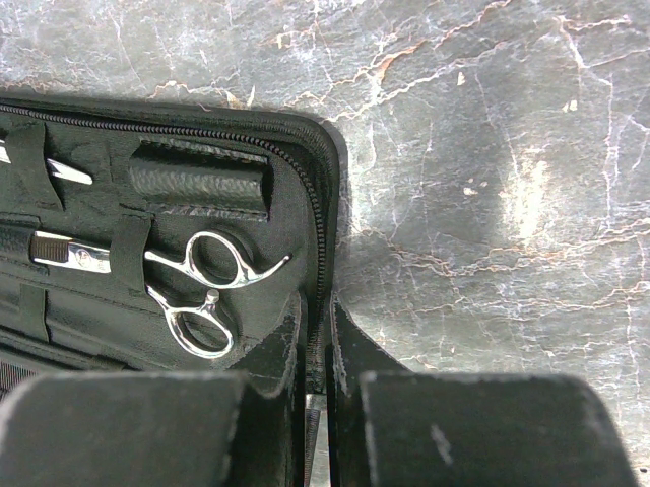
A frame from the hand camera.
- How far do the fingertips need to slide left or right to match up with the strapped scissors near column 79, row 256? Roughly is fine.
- 10 cm to the left
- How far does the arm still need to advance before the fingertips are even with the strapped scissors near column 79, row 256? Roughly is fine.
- Around 3 cm
